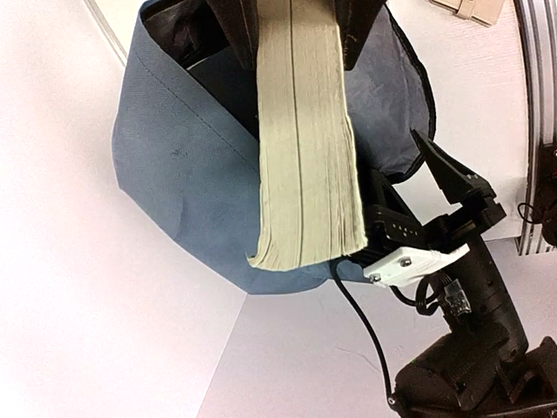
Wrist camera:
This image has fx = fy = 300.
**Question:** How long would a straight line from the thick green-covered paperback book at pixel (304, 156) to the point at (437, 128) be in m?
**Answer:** 0.484

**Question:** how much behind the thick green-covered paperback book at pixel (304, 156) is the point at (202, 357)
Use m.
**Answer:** 0.601

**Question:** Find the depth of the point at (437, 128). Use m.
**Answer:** 0.467

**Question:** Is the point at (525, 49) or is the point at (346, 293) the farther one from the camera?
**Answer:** point at (346, 293)

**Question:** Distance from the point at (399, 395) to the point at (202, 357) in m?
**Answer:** 0.642

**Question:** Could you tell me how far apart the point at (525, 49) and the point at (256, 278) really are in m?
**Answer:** 0.506

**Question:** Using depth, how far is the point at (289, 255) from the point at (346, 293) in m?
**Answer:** 0.677

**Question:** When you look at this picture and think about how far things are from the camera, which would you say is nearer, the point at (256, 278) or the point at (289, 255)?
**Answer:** point at (289, 255)

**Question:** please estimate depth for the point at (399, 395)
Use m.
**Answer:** 0.166

